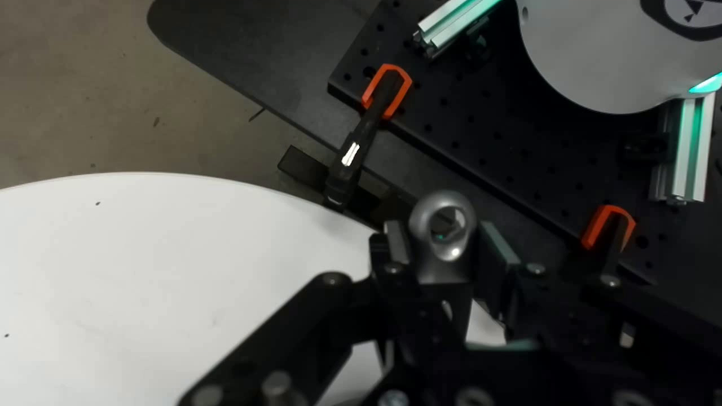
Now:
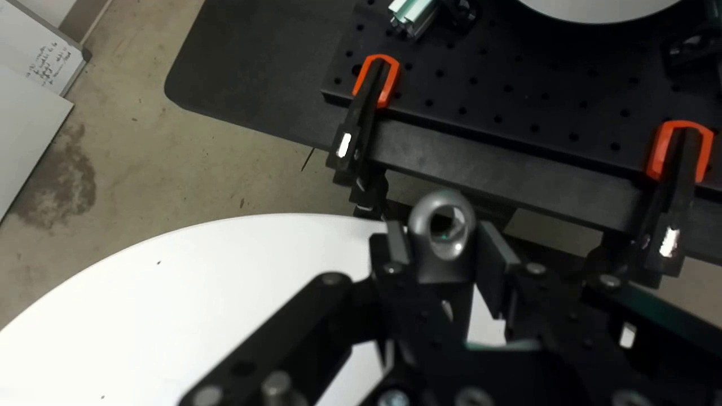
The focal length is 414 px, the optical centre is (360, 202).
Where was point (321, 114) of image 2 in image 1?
[321, 104]
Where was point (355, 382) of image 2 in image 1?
hidden
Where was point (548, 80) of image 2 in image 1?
[531, 140]
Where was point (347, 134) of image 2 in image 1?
[356, 144]
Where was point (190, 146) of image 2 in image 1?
[102, 38]
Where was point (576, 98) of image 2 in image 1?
[548, 162]
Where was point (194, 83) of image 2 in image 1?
[184, 22]
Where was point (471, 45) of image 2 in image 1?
[477, 85]
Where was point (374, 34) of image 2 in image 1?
[393, 40]
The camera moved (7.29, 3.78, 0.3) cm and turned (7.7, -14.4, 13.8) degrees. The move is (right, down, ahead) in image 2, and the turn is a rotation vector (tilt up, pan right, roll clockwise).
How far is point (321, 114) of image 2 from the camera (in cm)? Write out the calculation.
Same point in image 1: (321, 104)
Lens distortion: small
With the camera's turn undone = (321, 104) rotated by (-7.7, 14.4, -13.8) degrees = (409, 160)
Disparity in x = 409 − 321 = 88 px
Pixels from centre = 409 − 360 = 49 px
Depth = (focal length × move right − pixels from centre × move ahead) ÷ disparity = (414 × 7.29 − 49 × 0.3) ÷ 88 = (3018.06 − 14.7) ÷ 88 = 3003.36 ÷ 88 = 34.1 cm
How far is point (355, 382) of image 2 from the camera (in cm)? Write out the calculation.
Same point in image 1: hidden, so can't triangulate
Depth by eye ≈ 33.5 cm
